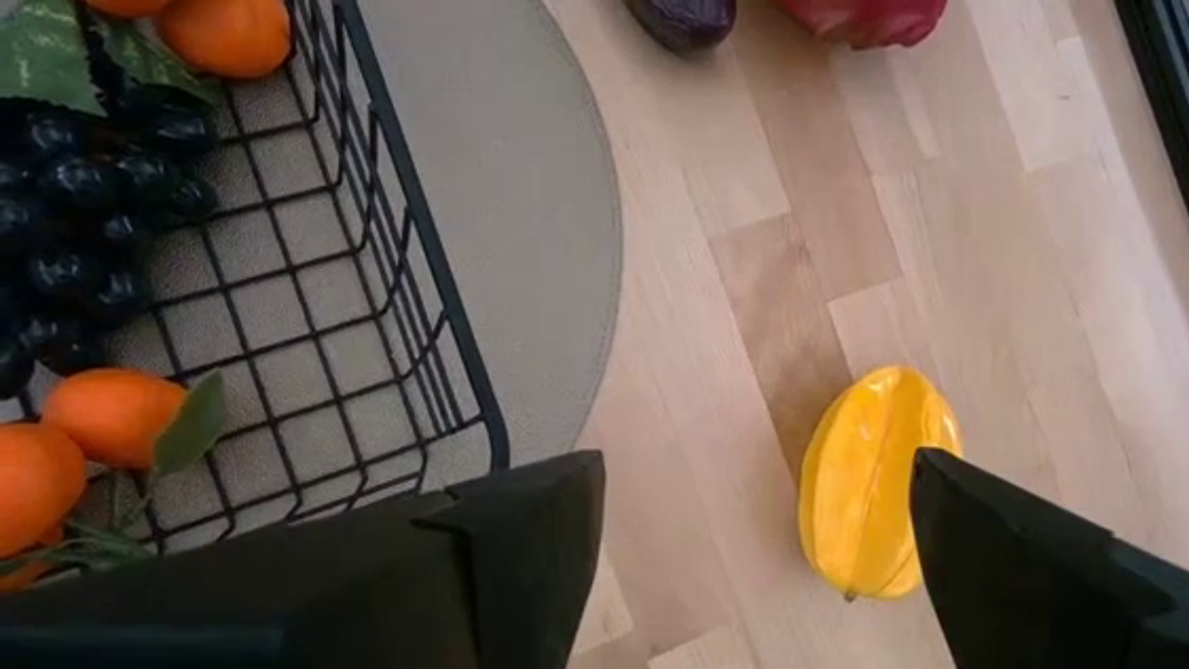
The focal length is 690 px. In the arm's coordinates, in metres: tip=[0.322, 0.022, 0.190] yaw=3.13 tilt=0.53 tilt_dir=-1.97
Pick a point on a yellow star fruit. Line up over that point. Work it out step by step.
Yellow star fruit: pixel (872, 483)
Spot straight below the gripper: (598, 482)
Error right in the image ≈ 0.107 m
Error up in the image ≈ 0.000 m
Image right, in the arm's axes = (cos(yaw), sin(yaw)) = (cos(3.13), sin(3.13)) = (-1.000, 0.012)
Image up, in the arm's axes = (-sin(yaw), cos(yaw)) = (-0.012, -1.000)
Move = error right * image right + error up * image up = 0.107 * (-1.000, 0.012) + 0.000 * (-0.012, -1.000) = (-0.107, 0.001) m
Goal = tip + move = (0.322, 0.022) + (-0.107, 0.001) = (0.215, 0.023) m
Distance to move = sqrt((-0.107)^2 + 0.001^2) = 0.107 m
Already lined up (within 0.02 m)? 0.107 >= 0.02, so no
